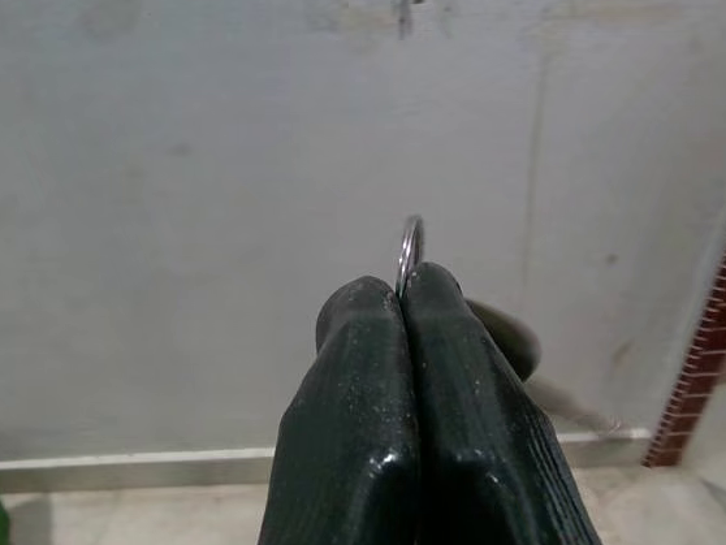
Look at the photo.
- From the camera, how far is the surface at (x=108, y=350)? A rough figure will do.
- The depth is 85cm.
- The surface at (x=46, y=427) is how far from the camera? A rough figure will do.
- The depth is 94cm.
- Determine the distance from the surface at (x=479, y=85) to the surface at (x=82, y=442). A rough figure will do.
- It's about 91cm.
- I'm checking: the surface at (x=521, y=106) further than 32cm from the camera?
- Yes.
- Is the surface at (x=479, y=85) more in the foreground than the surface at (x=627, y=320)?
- Yes.
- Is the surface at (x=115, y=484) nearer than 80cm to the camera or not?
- No.
